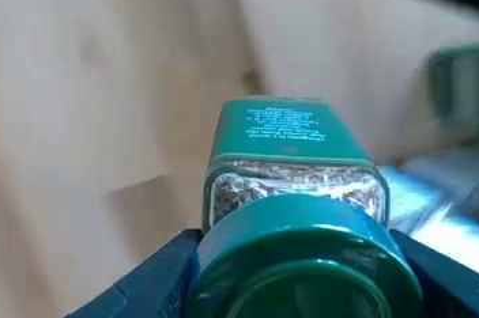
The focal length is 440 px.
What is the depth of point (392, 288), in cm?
7.6
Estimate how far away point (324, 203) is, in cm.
8.1
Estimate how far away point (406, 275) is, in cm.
7.5
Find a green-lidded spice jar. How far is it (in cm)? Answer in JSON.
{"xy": [291, 299], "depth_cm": 7.5}
